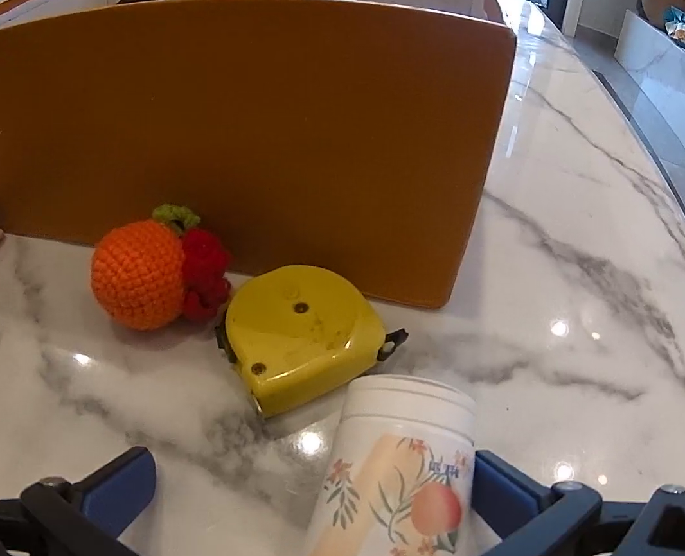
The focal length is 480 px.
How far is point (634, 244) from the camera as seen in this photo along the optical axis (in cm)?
24.9

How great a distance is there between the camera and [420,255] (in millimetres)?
181

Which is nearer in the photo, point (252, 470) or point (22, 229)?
point (252, 470)

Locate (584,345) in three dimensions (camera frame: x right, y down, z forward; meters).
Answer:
(0.108, 0.027, 0.193)

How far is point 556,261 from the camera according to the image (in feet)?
0.756

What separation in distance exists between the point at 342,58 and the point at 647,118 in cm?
191.6

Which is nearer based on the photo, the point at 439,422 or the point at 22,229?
the point at 439,422

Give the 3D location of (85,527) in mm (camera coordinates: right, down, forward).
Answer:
(-43, 41, 64)

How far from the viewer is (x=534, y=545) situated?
65 mm

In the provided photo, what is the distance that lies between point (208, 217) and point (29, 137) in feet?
0.307

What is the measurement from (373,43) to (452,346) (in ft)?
0.388

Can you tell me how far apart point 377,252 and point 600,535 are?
0.131 m

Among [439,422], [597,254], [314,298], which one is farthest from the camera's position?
[597,254]

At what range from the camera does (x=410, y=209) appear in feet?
0.550

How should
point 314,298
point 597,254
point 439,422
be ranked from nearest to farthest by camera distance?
point 439,422 → point 314,298 → point 597,254

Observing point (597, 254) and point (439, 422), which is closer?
point (439, 422)

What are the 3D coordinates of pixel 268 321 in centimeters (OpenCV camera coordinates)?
(-2.6, 1.5, 16.7)

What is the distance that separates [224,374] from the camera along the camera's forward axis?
173 mm

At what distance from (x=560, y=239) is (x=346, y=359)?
0.502 ft

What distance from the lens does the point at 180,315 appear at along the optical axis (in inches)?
7.45

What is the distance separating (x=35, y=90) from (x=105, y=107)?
3.7 centimetres

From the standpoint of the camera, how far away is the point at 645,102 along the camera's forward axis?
166.1 cm

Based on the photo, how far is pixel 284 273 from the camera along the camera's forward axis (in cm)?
18.3
